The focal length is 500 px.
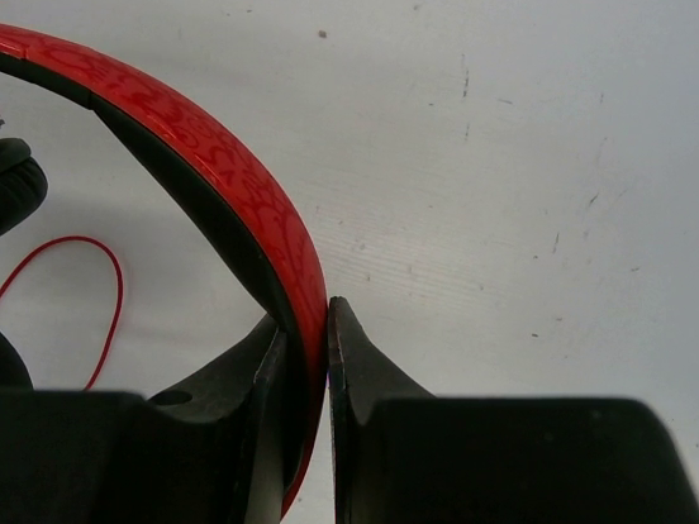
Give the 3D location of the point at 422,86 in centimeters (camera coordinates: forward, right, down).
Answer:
(36.4, 5.3, -12.9)

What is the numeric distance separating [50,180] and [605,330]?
0.412 meters

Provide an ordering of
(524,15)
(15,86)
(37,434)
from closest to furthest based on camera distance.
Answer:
1. (37,434)
2. (15,86)
3. (524,15)

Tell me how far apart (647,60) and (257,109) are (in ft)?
0.987

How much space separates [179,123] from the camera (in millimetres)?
102

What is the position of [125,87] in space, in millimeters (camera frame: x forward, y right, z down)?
(101, -46, -36)

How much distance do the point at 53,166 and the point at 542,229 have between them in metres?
0.352

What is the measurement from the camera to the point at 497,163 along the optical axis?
1.203 feet

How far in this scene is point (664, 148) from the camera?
14.97 inches

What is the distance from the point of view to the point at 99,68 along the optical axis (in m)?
0.101

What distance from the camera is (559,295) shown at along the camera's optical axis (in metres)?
0.366

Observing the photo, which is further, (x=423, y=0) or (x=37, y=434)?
(x=423, y=0)

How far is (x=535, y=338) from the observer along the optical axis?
0.363 m

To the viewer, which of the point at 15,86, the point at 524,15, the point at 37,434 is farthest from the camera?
the point at 524,15

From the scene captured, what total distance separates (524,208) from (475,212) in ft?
0.123

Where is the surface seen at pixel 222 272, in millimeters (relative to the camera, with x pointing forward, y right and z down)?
(343, -89, 7)

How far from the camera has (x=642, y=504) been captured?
3.1 cm

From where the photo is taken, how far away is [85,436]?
0.033 meters

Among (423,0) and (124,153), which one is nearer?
(124,153)

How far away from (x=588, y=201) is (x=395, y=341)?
178 mm

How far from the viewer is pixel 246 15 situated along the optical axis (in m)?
0.354

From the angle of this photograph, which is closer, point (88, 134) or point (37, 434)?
point (37, 434)

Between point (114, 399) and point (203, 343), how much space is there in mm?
318
